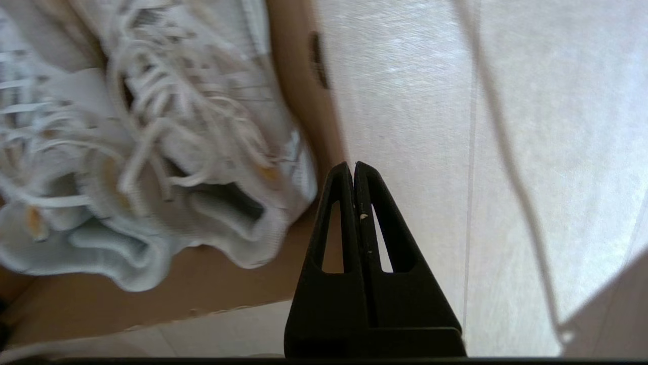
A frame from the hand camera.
Q: closer to camera: the spot at pixel (399, 85) or the spot at pixel (203, 148)?
A: spot at pixel (203, 148)
Q: depth of the spot at pixel (578, 140)
Give it in inches.
A: 13.2
Q: Give me the depth of the spot at pixel (526, 27). Give it in inches.
A: 11.1
Q: How far is the spot at pixel (300, 65) from me, looking through this camera, in inches?
A: 9.9
Q: What distance is the spot at pixel (493, 199) from the camera at, in inches?
A: 14.2
Q: From where this photo was taken, how far away is the spot at pixel (482, 234), in inches?
A: 15.1
